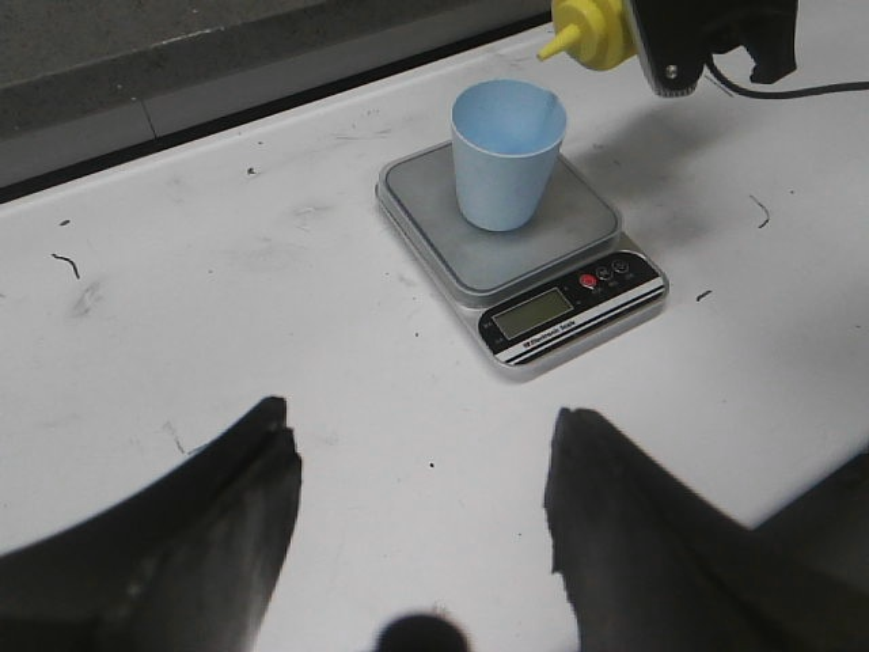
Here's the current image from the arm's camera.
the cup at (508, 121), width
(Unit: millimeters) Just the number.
66
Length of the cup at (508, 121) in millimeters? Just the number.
101
